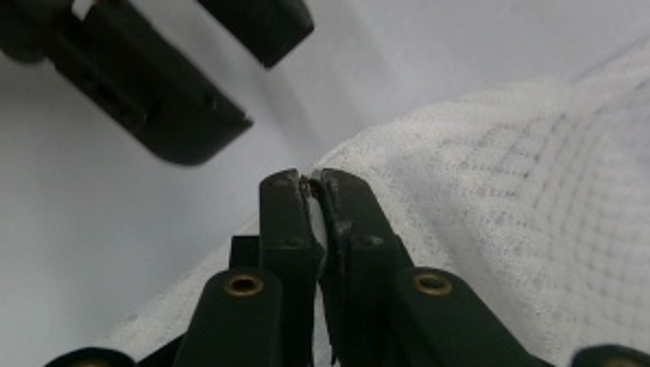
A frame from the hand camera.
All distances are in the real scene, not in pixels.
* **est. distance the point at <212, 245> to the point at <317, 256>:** 9 centimetres
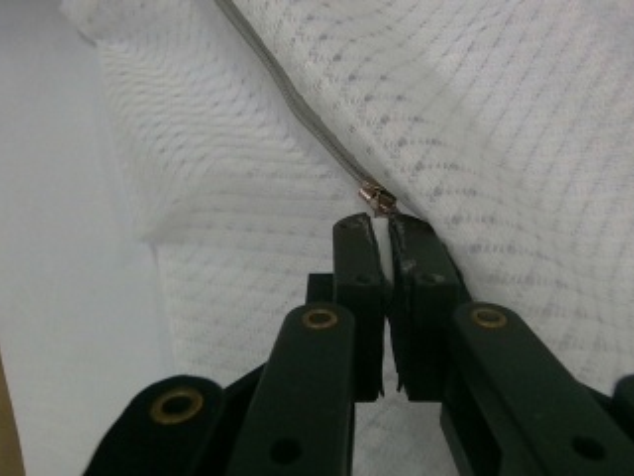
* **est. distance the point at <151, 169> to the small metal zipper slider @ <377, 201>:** 10 centimetres
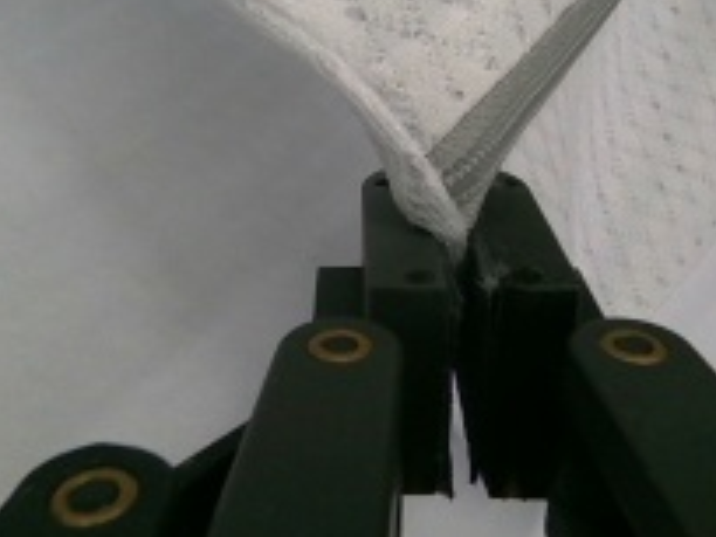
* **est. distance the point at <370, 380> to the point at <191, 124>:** 7 centimetres
